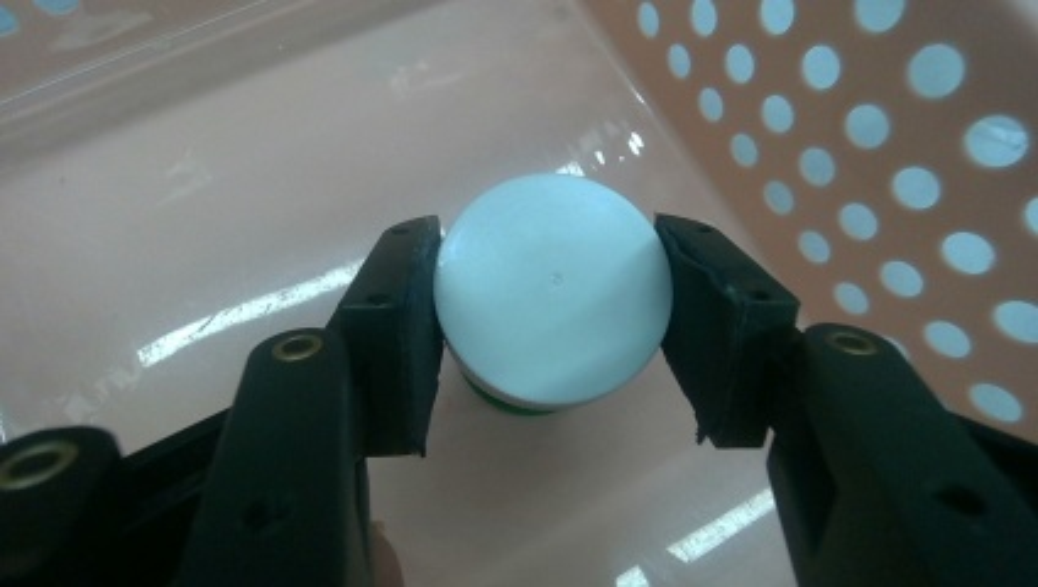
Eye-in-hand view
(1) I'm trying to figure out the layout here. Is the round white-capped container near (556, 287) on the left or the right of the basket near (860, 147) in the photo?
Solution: Left
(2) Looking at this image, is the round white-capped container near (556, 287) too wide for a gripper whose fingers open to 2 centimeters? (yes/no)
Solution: Yes
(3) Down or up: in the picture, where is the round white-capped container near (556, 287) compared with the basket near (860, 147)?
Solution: Down
